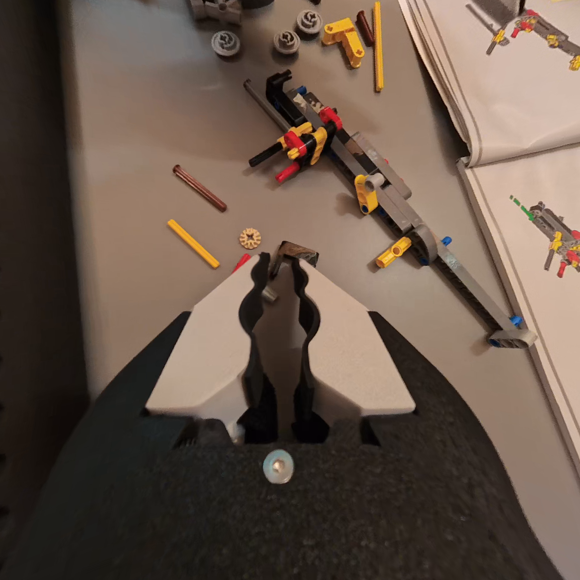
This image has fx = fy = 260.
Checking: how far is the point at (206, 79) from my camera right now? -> 17 centimetres
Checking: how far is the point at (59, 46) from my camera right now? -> 16 centimetres
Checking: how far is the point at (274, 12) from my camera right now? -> 18 centimetres
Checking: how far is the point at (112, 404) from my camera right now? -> 6 centimetres
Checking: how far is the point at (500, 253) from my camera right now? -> 17 centimetres
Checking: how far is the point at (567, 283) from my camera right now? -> 17 centimetres
